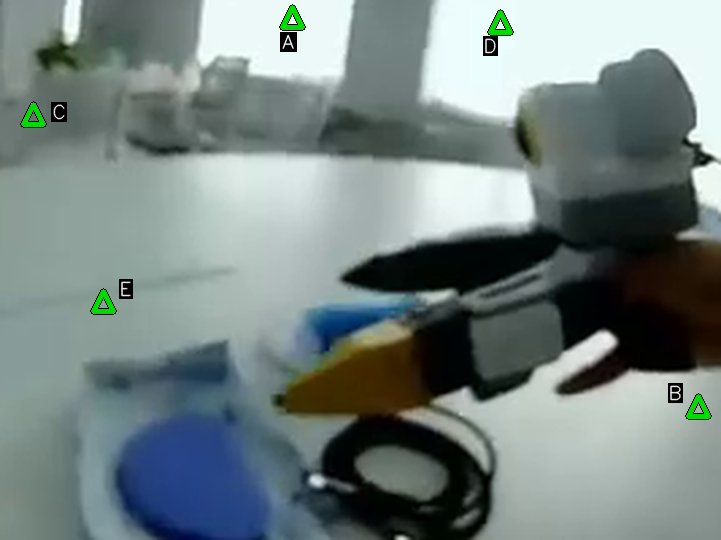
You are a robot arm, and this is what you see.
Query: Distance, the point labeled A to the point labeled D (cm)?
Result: The Euclidean distance from the point labeled A to the point labeled D measures 161 centimeters.
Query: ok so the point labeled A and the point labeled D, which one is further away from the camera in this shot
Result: Between the point labeled A and the point labeled D, the more distant from the lens is the point labeled A.
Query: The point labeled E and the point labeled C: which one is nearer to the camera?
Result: Of the point labeled E and the point labeled C, the one in front from the camera's view is the point labeled E.
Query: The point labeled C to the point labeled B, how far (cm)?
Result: distance from the point labeled C to the point labeled B is roughly 218 centimeters
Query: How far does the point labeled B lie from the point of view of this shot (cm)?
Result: As far as I can tell, the point labeled B is 53 centimeters from the camera.
